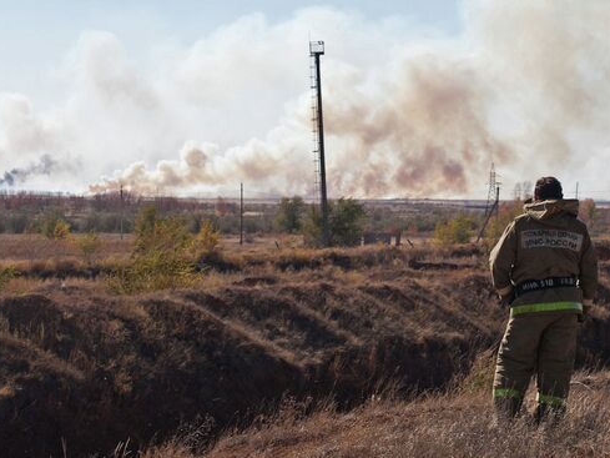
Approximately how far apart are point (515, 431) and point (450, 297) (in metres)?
16.2

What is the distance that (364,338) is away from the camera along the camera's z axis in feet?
61.1

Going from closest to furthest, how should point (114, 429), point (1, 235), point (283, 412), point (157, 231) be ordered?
point (283, 412) → point (114, 429) → point (157, 231) → point (1, 235)

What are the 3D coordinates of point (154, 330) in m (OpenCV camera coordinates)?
(-2.57, 1.72, 15.96)

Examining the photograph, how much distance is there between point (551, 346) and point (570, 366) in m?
0.26

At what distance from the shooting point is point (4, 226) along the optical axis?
72755mm

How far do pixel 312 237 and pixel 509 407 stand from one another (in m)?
40.0

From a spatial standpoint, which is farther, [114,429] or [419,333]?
[419,333]

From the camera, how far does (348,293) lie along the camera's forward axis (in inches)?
819

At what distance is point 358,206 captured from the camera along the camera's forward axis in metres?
49.5

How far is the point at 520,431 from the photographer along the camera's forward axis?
265 inches

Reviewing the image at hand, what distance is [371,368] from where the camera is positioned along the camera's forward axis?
57.7 ft

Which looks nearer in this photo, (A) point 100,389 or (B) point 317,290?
(A) point 100,389

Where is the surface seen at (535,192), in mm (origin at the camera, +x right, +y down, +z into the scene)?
(1931, -303, 7709)

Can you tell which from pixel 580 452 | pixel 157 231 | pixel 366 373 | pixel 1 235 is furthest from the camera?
pixel 1 235

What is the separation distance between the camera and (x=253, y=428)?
10.0 metres

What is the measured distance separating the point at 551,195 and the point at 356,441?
257 cm

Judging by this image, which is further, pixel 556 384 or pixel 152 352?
pixel 152 352

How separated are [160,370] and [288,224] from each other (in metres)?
49.5

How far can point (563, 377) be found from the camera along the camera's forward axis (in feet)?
24.5

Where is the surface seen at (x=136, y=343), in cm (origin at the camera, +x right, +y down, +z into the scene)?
(-276, 188, 1537)

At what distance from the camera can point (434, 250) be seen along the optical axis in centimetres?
4013

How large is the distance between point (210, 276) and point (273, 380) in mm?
10988
